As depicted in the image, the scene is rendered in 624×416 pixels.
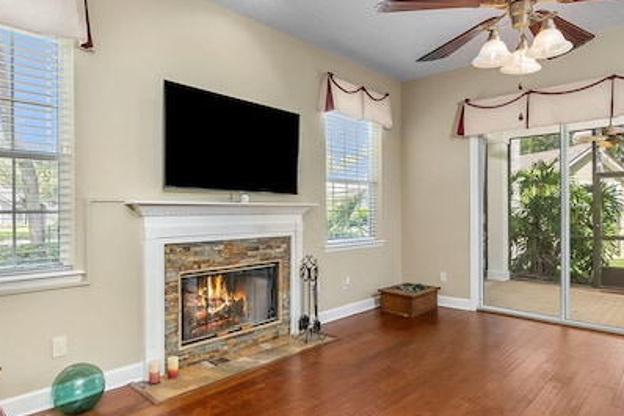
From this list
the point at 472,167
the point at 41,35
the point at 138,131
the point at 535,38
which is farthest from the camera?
the point at 472,167

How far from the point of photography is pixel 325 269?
4.51 metres

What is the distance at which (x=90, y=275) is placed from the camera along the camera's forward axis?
275 cm

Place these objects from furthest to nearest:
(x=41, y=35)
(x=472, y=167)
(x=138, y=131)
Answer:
(x=472, y=167)
(x=138, y=131)
(x=41, y=35)

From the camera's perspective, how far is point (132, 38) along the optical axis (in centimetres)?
299

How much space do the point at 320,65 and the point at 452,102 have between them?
1772 millimetres

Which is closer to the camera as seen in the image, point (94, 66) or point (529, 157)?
point (94, 66)

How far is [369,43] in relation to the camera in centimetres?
431

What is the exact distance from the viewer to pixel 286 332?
157 inches

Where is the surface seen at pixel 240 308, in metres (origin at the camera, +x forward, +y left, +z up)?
(3.73, 0.65, -0.91)

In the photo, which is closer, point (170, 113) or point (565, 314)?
point (170, 113)

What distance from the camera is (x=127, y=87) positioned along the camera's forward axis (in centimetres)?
295

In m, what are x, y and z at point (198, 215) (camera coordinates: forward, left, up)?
(3.32, 0.91, -0.07)

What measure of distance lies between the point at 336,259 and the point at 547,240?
2374mm

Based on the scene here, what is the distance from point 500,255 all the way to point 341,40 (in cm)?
312

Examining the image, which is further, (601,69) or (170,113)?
(601,69)

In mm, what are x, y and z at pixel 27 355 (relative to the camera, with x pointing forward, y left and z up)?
(2478, 1713, -889)

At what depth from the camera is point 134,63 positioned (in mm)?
2993

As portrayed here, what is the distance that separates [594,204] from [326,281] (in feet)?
9.60

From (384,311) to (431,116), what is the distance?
252 centimetres

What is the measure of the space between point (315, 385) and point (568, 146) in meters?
3.63

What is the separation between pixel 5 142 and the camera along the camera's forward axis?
2.48 meters

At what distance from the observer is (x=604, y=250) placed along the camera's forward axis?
13.9ft
